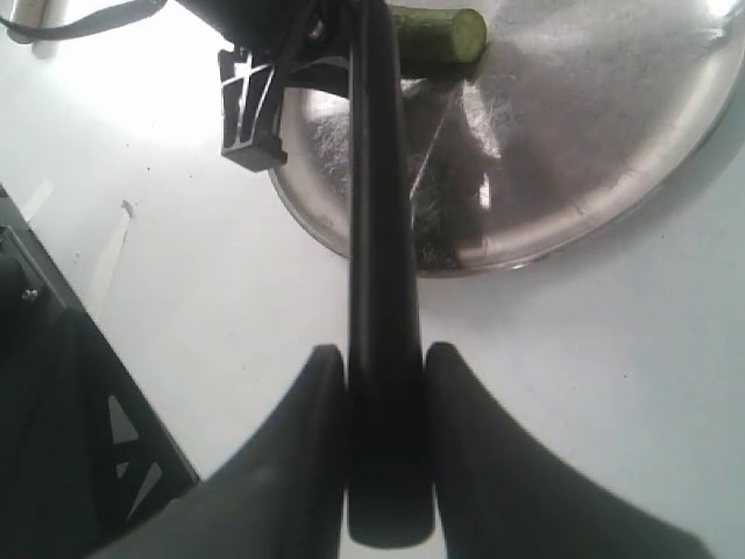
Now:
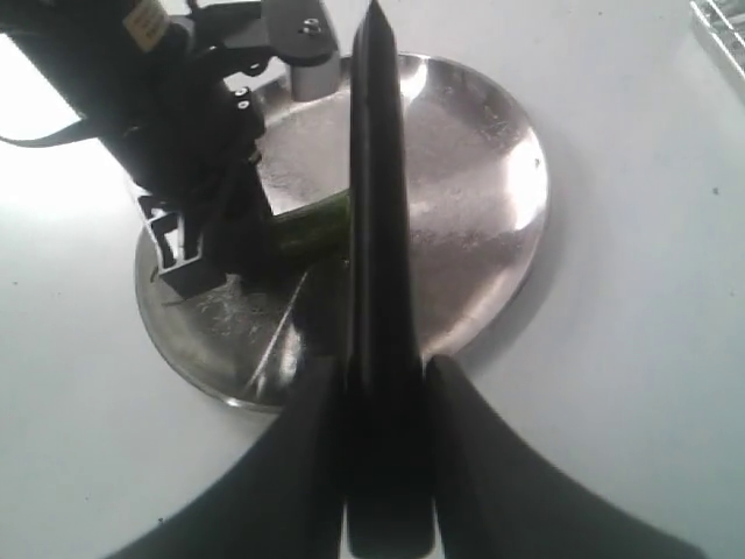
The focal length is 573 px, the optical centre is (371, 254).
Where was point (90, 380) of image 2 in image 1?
[222, 274]
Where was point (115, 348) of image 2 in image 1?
[242, 242]
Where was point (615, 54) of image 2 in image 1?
out of view
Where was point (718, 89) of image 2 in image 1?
out of view
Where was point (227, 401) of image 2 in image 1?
hidden
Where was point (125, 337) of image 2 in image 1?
[250, 230]
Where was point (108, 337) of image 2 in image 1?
[235, 231]
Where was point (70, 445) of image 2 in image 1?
[210, 336]
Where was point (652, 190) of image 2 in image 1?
out of view
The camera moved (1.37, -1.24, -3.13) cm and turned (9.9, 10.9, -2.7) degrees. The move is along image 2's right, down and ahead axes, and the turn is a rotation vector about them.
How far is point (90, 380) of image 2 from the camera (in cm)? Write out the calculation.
Same point in image 1: (222, 274)
Lens distortion: small
Without the rotation = (222, 274) rotated by (-9.9, -10.9, 2.7) degrees = (90, 370)
Parallax in y = 370 − 380 = -10 px
Pixels from centre = 370 − 254 = 116 px
Depth = (focal length × move down − pixels from centre × move ahead) / parallax = (573 × (-1.24) − 116 × (-3.13)) / (-10) = (-710.52 − (-363.08)) / (-10) = -347.44 / (-10) = 34.7 cm
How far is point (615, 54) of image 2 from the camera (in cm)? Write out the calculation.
Same point in image 1: out of view, so can't triangulate
Estimated depth ≈ 41.0 cm
